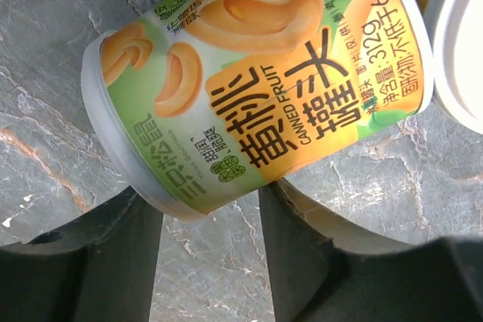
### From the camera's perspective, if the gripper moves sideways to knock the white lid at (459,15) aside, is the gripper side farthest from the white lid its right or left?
left

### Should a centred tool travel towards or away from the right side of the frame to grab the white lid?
towards

